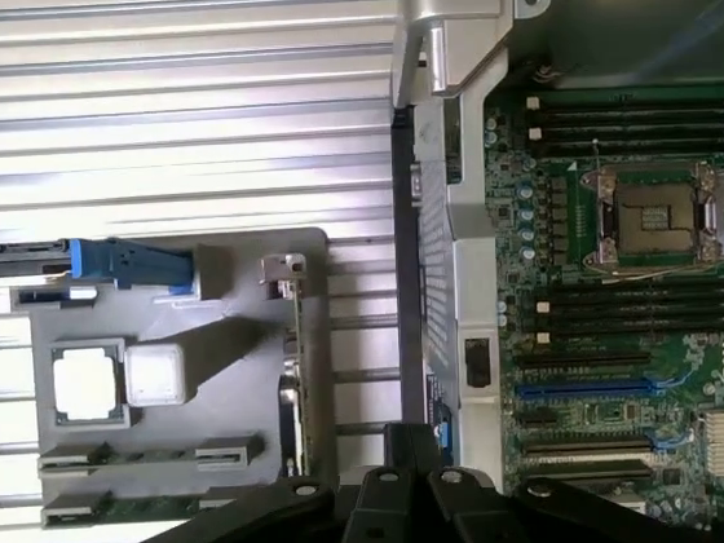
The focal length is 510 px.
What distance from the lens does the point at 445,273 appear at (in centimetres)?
22.6

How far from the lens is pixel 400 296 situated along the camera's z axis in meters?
0.36

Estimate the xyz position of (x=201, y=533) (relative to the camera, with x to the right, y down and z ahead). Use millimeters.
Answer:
(-27, 44, 85)

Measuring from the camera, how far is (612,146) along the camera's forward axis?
35.0cm

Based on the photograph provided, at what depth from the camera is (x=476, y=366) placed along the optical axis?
0.20 meters

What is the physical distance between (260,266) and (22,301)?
15.6 cm

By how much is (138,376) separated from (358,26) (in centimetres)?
29.0

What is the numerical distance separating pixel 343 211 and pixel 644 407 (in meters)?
0.26

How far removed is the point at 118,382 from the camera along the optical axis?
360 mm

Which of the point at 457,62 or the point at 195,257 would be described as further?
the point at 195,257

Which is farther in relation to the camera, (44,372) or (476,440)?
(44,372)

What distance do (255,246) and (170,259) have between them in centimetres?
7.9

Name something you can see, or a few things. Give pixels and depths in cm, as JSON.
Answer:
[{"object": "slatted bench", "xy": [151, 97], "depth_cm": 38.3}, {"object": "ram", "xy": [137, 503], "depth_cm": 36.2}]

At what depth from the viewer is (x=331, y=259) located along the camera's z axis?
1.235ft

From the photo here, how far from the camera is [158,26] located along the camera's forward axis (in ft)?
1.26

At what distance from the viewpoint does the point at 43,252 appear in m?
0.22

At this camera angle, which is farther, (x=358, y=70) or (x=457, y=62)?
(x=358, y=70)

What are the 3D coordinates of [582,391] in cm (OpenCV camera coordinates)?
(15.2, 8.3, 34.6)
